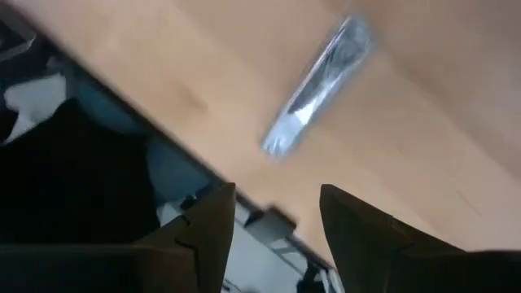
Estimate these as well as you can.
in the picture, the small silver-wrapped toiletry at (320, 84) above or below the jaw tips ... Above
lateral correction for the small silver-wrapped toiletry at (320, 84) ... Right: 0.7 in
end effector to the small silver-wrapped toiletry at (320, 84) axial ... 1.0 in
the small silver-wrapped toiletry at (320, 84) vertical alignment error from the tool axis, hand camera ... Up: 1.6 in
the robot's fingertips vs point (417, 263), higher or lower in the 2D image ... Higher
